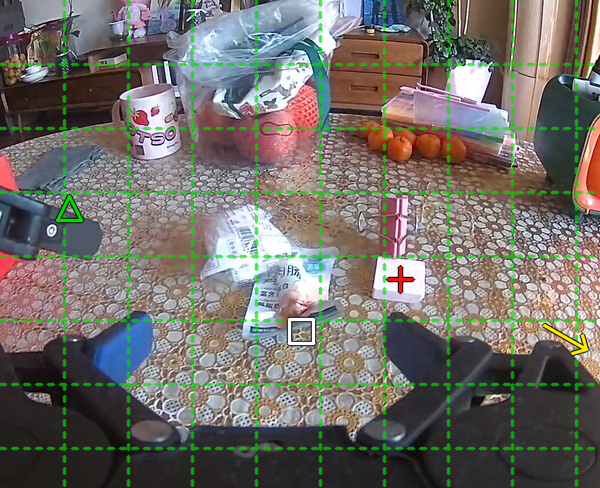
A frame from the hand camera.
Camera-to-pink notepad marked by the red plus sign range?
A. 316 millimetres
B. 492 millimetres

A.

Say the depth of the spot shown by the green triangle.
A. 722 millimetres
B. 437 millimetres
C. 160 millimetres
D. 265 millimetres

B.

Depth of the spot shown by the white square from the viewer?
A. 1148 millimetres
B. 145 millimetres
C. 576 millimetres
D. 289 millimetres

D.

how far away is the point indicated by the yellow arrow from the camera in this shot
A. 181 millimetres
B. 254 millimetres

B.

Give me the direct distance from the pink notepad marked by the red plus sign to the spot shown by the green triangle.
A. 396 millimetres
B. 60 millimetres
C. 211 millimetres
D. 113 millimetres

A.

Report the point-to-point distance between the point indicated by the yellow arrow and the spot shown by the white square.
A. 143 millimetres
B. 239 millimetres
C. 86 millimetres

B.

